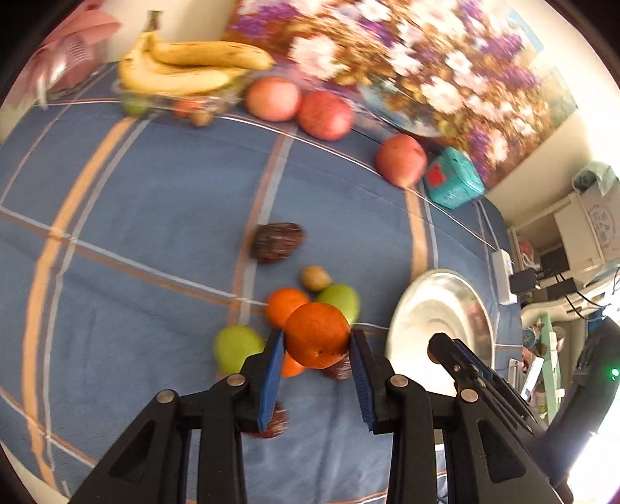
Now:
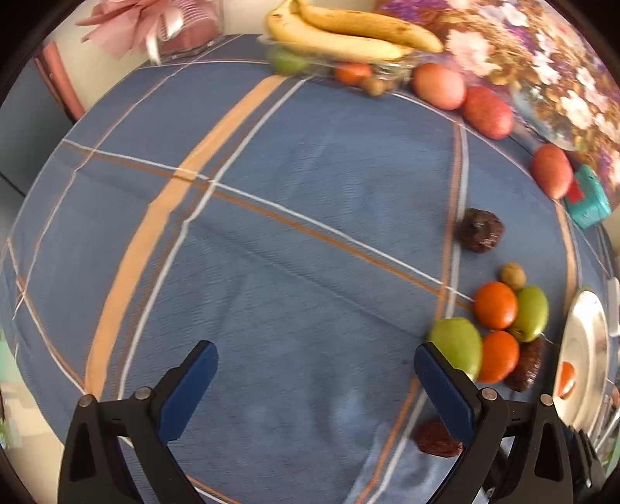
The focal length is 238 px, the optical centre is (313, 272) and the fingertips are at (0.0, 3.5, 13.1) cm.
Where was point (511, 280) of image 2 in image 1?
[311, 283]
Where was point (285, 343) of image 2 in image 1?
[124, 356]
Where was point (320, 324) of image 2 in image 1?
[142, 340]
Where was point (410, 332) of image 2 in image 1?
[208, 338]
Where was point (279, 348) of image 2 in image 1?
[122, 360]
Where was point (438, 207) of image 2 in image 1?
[235, 228]
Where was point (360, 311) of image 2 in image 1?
[167, 327]
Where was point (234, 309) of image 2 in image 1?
[93, 336]
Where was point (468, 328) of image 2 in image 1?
[240, 334]
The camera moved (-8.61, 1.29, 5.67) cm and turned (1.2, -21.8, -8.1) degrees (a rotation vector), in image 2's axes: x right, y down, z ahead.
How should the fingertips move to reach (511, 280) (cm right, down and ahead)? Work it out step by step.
Same point in image 1: (311, 283)
Lens distortion: too large to triangulate
Depth ≈ 14.7 cm
Right of the camera ≈ 16.4 cm
Down from the camera ≈ 0.7 cm
From the fingertips = (right, down, depth) − fingertips = (16.4, 0.7, 14.7) − (0.0, 3.5, 13.1) = (16.4, -2.8, 1.6) cm
Between the fingers? no
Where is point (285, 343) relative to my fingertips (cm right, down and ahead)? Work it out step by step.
Same point in image 1: (124, 356)
Lens distortion: too large to triangulate
Depth ≈ 13.8 cm
Right of the camera ≈ -1.7 cm
Down from the camera ≈ 4.3 cm
From the fingertips = (right, down, depth) − fingertips = (-1.7, 4.3, 13.8) − (0.0, 3.5, 13.1) = (-1.7, 0.8, 0.7) cm
Between the fingers? maybe
